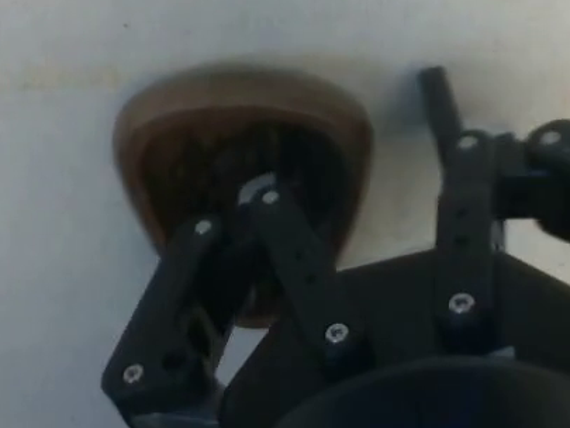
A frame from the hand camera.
The camera sees the surface at (97, 45) at a depth of 0.25 m.
Taking depth into account, the surface at (80, 64) and the surface at (31, 258) are 0.08 m apart.
Between the surface at (548, 45) and the surface at (31, 258), the one closer to the camera is the surface at (548, 45).
Between the surface at (548, 45) and the surface at (524, 17), the distance is 0.01 m.
Measured point to point, the surface at (102, 301) and the surface at (510, 40) are 0.17 m apart.
Between the surface at (102, 301) and the surface at (524, 17), the object deeper in the scene is the surface at (102, 301).
From where the picture was taken, the surface at (80, 64) is about 0.26 m away.
Seen from the camera, the surface at (510, 40) lies at a depth of 0.24 m.
